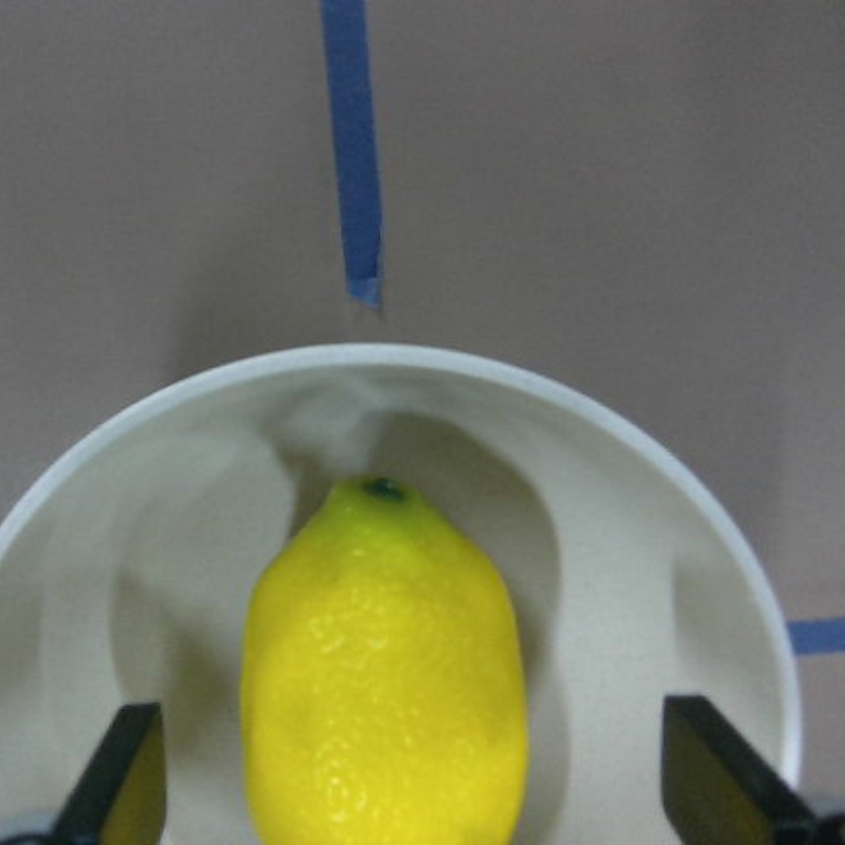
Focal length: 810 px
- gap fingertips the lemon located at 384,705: 1.3cm.
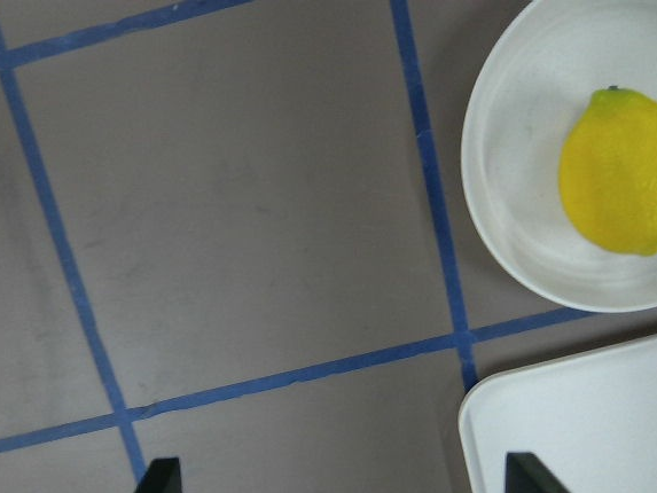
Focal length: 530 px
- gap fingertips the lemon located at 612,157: 21.7cm.
